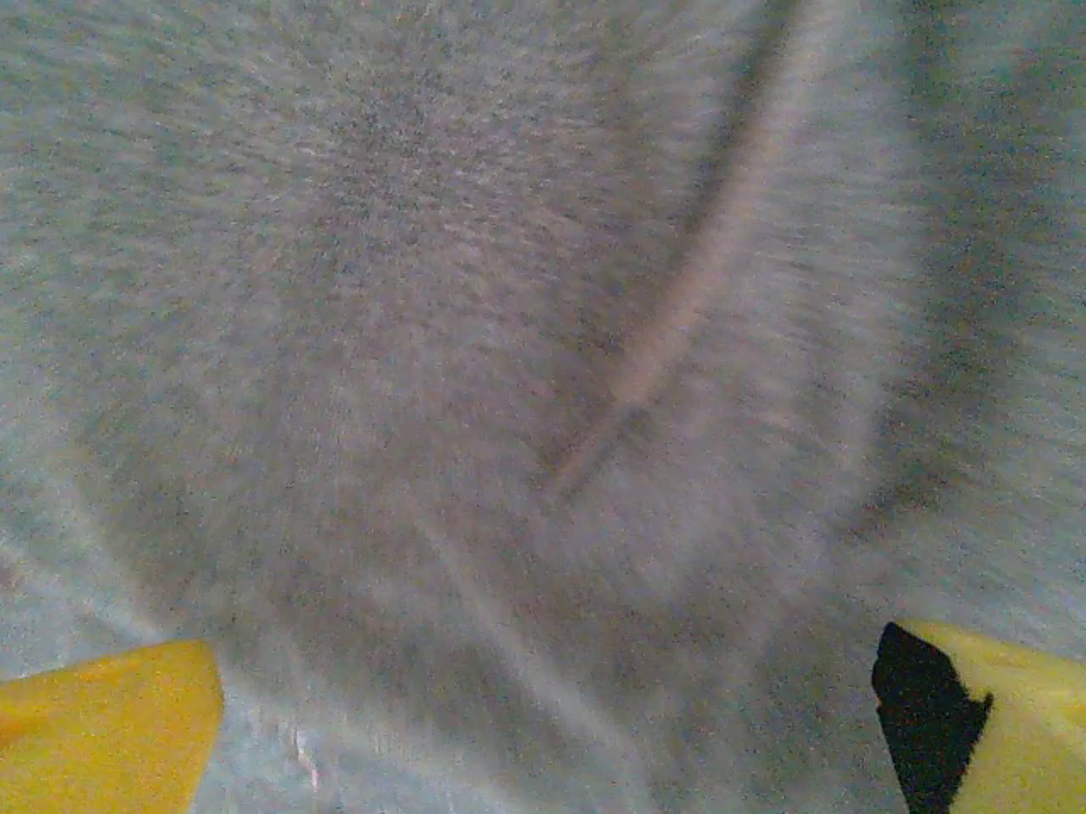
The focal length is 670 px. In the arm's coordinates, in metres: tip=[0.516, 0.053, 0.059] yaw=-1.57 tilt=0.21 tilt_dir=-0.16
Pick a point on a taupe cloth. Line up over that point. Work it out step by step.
Taupe cloth: pixel (509, 340)
Where the gripper would land: (538, 536)
Gap right in the image ≈ -0.005 m
Gap up in the image ≈ 0.039 m
Image right, in the arm's axes = (cos(yaw), sin(yaw)) = (cos(-1.57), sin(-1.57)) = (0.001, -1.000)
Image up, in the arm's axes = (-sin(yaw), cos(yaw)) = (1.000, 0.001)
Move = gap right * image right + gap up * image up = -0.005 * (0.001, -1.000) + 0.039 * (1.000, 0.001) = (0.039, 0.005) m
New position = tip + move = (0.516, 0.053) + (0.039, 0.005) = (0.555, 0.058) m
Distance to move = sqrt(0.039^2 + 0.005^2) = 0.039 m
Lined up already (within 0.02 m)? 0.039 >= 0.02, so no
